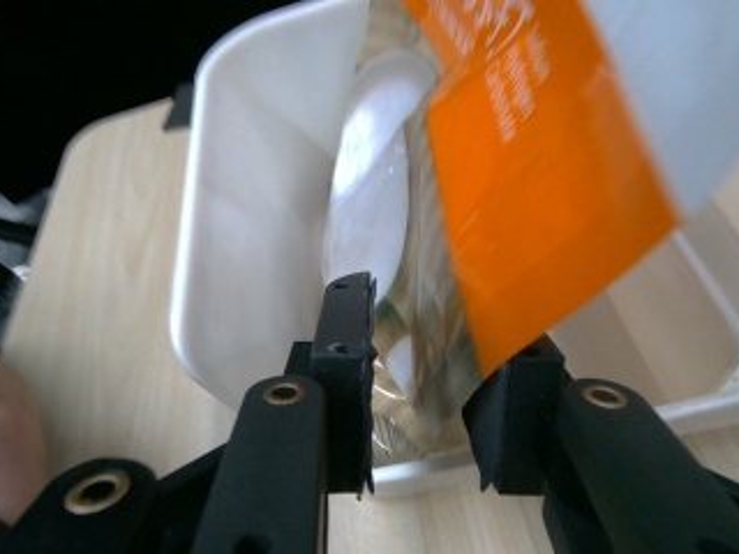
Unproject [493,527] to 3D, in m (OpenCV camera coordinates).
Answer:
(0.037, 0.076, 0.152)

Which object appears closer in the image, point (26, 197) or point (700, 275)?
point (700, 275)

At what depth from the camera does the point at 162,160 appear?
11.80 inches

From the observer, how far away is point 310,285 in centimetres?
19.1

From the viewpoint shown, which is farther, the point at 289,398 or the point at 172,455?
the point at 172,455

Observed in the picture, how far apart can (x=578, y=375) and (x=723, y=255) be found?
0.070 m

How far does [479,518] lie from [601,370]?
6.3 centimetres

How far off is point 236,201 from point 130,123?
23.6 centimetres

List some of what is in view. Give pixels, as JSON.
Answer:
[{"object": "bag", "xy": [532, 151]}]

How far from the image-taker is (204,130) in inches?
5.37

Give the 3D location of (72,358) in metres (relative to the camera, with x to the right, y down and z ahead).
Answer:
(-0.138, 0.038, 0.231)

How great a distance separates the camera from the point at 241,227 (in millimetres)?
144

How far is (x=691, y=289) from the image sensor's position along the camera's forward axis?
0.574 ft

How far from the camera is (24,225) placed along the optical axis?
121.4 centimetres

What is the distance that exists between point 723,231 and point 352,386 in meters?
0.174

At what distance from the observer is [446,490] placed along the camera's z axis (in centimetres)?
16.0

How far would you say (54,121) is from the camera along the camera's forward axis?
3.440 feet
